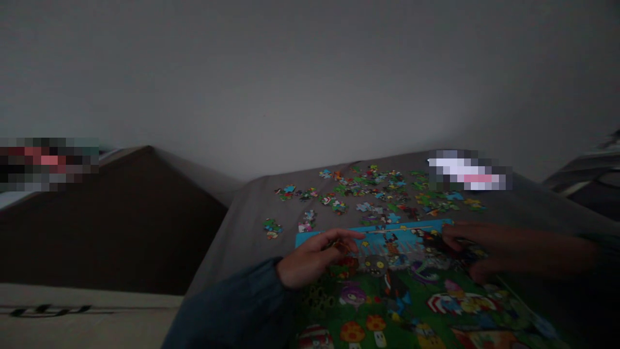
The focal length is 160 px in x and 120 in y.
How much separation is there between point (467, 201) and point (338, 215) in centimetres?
26.7

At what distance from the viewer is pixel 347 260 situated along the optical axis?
0.263m

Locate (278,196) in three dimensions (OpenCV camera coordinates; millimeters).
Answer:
(-102, 79, 433)

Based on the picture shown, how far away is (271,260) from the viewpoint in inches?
8.28

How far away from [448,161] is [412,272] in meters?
0.358

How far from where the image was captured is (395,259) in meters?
0.250

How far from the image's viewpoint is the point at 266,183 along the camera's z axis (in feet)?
1.624

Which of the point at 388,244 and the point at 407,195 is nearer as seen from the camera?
the point at 388,244

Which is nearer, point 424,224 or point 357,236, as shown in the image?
point 357,236

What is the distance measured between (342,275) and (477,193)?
355 millimetres

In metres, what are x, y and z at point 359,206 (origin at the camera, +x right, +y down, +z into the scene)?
(0.103, 0.094, 0.354)

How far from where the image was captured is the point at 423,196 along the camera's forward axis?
0.344 metres

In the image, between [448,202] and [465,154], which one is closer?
[448,202]

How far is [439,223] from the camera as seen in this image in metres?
0.289

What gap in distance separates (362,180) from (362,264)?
254 mm

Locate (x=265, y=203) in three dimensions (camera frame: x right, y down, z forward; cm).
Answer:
(-13.4, 10.1, 42.0)

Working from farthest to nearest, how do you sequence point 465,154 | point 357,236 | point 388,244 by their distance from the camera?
point 465,154, point 388,244, point 357,236

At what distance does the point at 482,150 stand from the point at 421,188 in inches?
11.63

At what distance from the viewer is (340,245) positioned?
0.840ft

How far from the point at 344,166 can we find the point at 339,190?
0.359 feet

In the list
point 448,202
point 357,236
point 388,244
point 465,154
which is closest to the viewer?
point 357,236

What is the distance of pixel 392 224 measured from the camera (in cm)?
30.4

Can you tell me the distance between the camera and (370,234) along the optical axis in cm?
29.4
